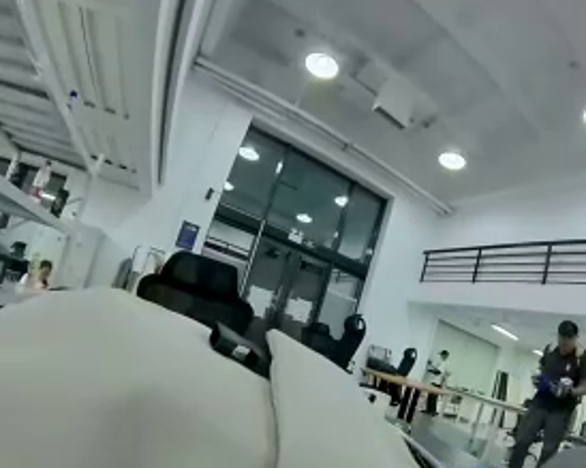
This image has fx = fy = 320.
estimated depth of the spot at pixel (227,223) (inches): 236.3
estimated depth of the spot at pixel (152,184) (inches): 188.9
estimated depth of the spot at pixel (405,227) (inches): 276.6
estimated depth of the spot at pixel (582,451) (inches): 5.6
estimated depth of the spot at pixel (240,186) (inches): 245.3
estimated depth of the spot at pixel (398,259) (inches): 268.6
